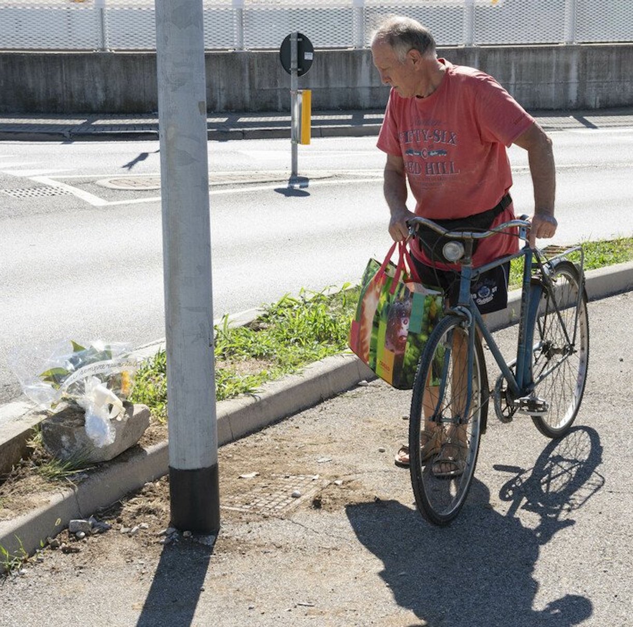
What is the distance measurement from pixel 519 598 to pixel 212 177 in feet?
34.6

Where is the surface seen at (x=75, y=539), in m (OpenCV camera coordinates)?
(-0.90, 0.84, 3.97)

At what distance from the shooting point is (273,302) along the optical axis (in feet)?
23.9

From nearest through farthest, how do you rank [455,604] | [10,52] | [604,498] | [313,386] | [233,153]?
[455,604] < [604,498] < [313,386] < [233,153] < [10,52]

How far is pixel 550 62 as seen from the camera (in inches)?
867

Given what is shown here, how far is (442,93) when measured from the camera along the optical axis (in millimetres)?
4238

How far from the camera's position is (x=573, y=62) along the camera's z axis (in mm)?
22109

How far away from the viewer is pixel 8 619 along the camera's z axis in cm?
343

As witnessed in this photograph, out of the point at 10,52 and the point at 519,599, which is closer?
the point at 519,599

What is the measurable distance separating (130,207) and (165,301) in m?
7.86

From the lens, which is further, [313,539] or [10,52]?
[10,52]

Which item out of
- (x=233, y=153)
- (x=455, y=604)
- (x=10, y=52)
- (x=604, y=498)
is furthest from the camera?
(x=10, y=52)

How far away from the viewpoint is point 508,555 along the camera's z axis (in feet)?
12.7

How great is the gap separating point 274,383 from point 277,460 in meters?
0.67

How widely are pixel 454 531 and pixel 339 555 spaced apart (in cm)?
49

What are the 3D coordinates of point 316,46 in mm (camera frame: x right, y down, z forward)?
(5, -5348, 21422)

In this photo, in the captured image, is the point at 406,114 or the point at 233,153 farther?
the point at 233,153

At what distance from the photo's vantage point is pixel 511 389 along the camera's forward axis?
14.9 feet

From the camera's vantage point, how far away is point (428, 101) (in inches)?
168

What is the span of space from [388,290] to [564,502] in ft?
3.65

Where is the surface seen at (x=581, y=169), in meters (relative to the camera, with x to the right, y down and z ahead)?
(3.61, -1.96, 14.53)

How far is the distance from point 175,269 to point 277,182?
962 centimetres

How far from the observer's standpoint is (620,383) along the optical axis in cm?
566
